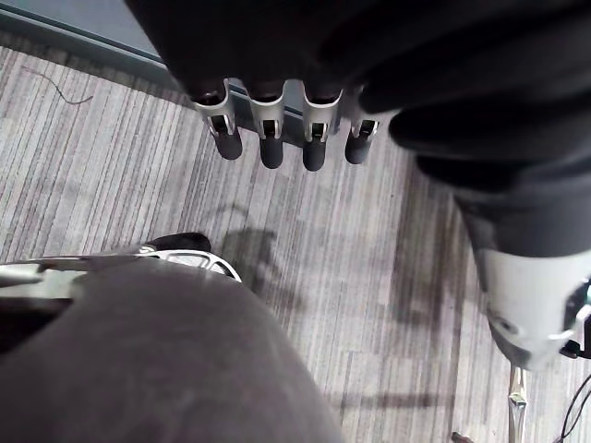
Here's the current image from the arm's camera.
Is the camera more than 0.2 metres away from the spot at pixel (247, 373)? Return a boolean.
false
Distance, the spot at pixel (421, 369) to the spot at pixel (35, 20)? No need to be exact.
~1.00 metres
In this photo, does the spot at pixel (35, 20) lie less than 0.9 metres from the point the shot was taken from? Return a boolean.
true
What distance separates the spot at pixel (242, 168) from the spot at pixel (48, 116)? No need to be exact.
~0.35 metres
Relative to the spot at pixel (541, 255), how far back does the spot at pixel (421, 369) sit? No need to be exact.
~0.64 metres
